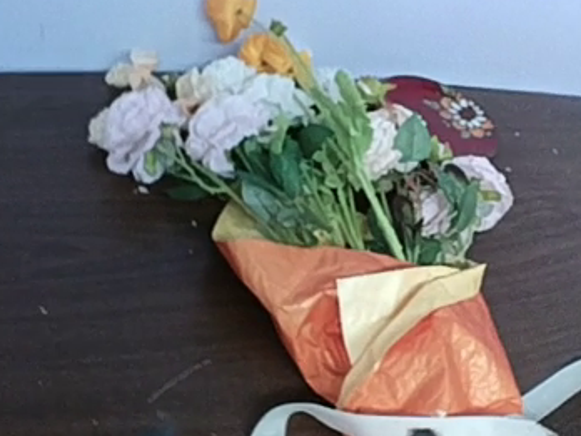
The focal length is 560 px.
The estimated depth of the spot at column 318, row 244 from the camera is 432 millimetres.
The image puts the spot at column 282, row 207 at a depth of 435 millimetres.
The depth of the spot at column 90, row 211 is 438 millimetres.
Between the spot at column 276, row 221 and the spot at column 503, row 421, the greater distance from the camera belongs to the spot at column 276, row 221.
From where the picture was taken, the spot at column 116, row 154 is about 430 millimetres away.
The spot at column 129, row 244 has a depth from the camera of 427 millimetres.
